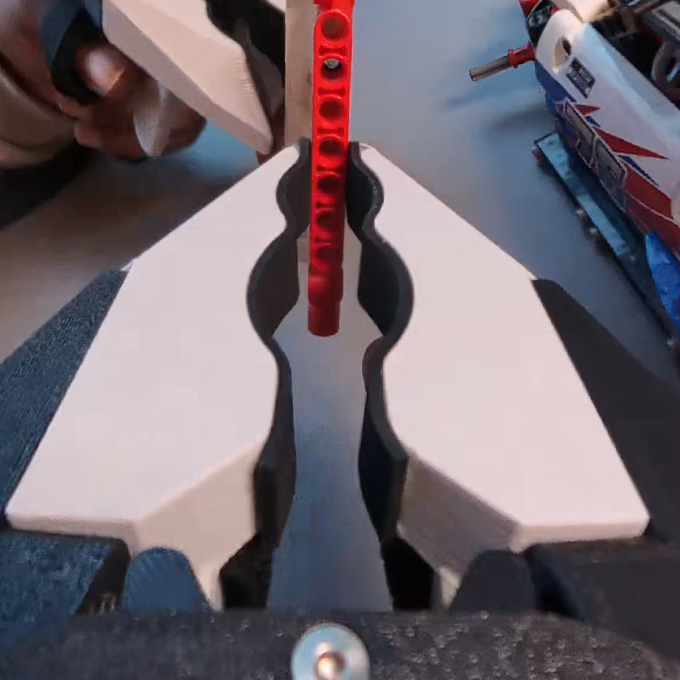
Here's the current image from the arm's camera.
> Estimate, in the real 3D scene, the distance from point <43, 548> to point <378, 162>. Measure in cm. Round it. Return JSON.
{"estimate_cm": 8}
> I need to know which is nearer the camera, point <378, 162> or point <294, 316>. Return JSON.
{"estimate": "point <378, 162>"}
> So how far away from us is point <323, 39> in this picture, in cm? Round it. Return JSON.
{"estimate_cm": 12}
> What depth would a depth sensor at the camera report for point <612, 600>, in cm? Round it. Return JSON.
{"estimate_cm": 6}
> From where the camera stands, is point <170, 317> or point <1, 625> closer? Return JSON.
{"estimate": "point <1, 625>"}
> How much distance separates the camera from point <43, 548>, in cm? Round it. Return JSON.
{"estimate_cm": 7}
